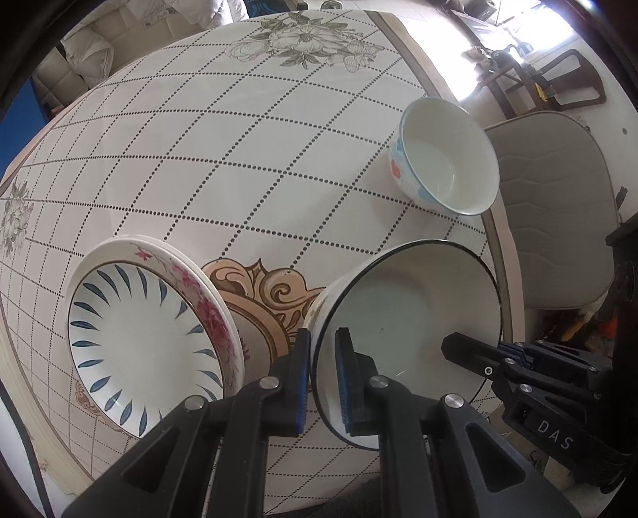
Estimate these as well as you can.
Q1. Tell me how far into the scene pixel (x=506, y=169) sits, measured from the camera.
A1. approximately 0.361 m

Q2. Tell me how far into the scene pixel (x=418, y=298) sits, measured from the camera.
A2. approximately 0.147 m

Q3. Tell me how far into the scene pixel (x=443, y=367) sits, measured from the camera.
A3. approximately 0.144 m

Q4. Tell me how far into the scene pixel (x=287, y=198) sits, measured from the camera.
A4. approximately 0.213 m

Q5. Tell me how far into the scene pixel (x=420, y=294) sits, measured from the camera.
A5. approximately 0.146 m

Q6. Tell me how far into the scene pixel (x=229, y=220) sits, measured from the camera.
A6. approximately 0.206 m

